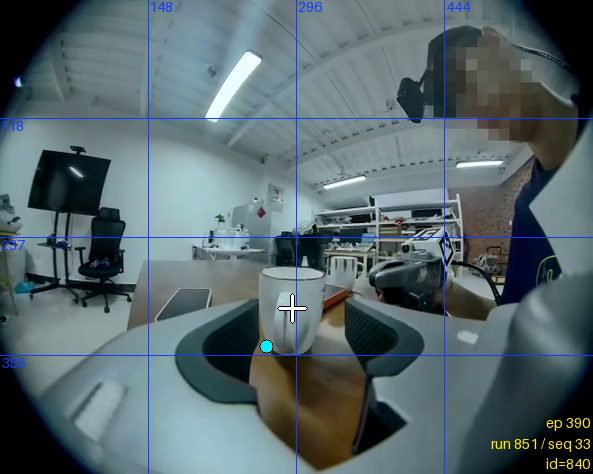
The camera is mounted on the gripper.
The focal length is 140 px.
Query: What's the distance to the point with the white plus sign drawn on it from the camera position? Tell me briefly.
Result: Around 0.1 m.
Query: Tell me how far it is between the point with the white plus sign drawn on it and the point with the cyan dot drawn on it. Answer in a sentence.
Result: They're about 0.1 m apart.
